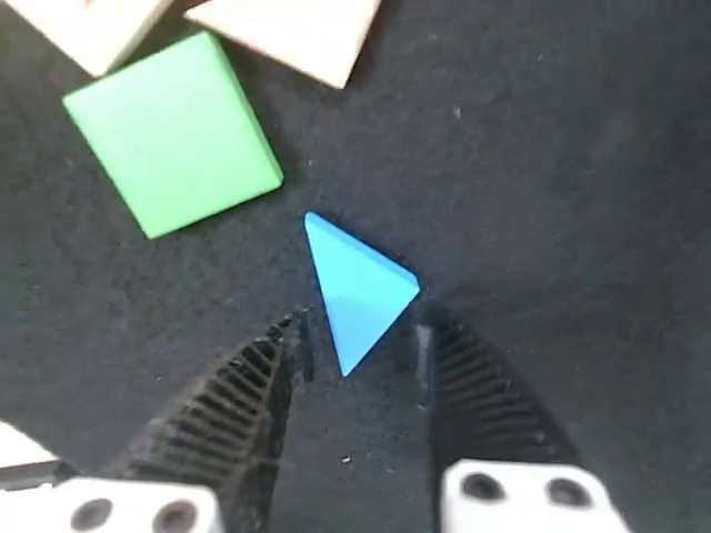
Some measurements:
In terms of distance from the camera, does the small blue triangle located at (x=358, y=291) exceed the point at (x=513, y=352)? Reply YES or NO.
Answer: NO.
